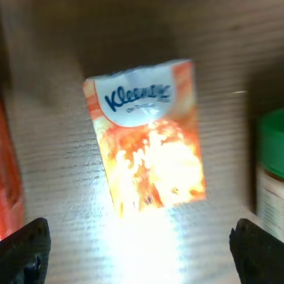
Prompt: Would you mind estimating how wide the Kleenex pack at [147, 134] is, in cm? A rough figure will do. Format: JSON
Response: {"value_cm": 5}

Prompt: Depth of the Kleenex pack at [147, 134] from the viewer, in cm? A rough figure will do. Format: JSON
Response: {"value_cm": 12}

